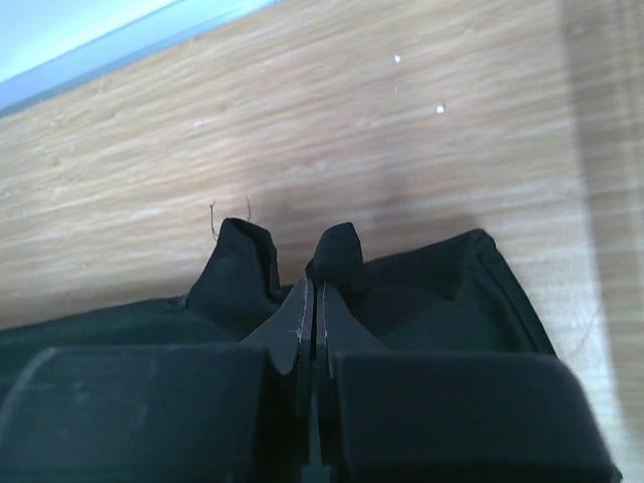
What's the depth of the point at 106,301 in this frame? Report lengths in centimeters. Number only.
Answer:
31.3
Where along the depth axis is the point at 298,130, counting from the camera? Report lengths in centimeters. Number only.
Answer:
23.8
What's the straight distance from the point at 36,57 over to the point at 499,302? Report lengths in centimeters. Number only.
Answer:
39.2
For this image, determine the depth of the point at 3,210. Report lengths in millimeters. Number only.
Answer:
354
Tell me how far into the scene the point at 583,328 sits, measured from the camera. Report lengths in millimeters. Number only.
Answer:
191
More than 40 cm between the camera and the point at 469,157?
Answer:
no
